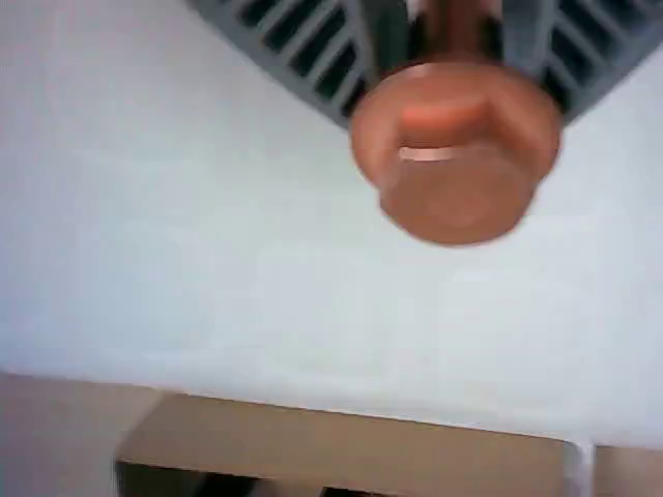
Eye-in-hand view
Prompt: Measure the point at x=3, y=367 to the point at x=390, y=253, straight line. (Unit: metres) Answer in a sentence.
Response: Measured in 3D, the distance from the point at x=3, y=367 to the point at x=390, y=253 is 0.258m.

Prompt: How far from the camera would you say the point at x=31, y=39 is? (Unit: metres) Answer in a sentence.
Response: The point at x=31, y=39 appears at a camera distance of 0.325m.

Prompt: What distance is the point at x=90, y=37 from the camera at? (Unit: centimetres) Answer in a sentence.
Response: The point at x=90, y=37 has a depth from the camera of 33.2cm.

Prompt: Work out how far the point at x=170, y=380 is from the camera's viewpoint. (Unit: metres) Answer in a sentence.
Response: The distance between the lens and the point at x=170, y=380 is 0.291m.

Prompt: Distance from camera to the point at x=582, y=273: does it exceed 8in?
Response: yes

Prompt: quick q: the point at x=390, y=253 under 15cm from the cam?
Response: no

